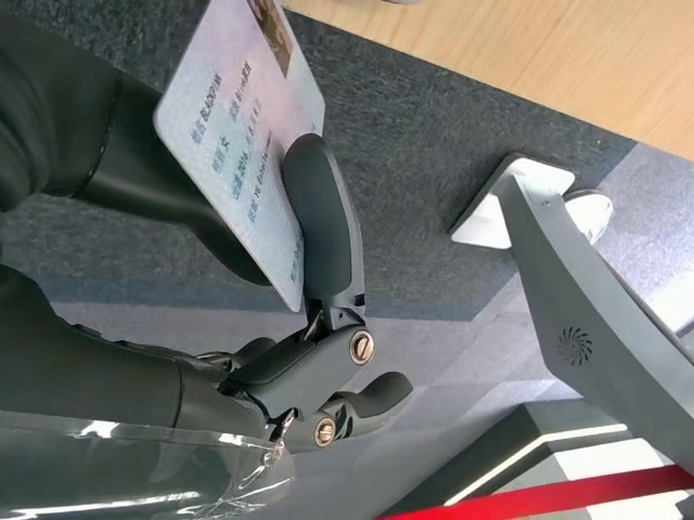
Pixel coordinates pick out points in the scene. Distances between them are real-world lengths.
The segment joining the point at (479, 268) and the point at (446, 330) has a length of 38 cm.
The actual distance between the point at (528, 174) and the point at (183, 294) is close to 106 cm.
Looking at the point at (203, 271) and the point at (625, 366), what sits nearer the lens is the point at (625, 366).
The distance from the camera to the point at (479, 268) is 171 cm.
Depth comparison of the point at (446, 330) and the point at (183, 294): the farther is the point at (446, 330).
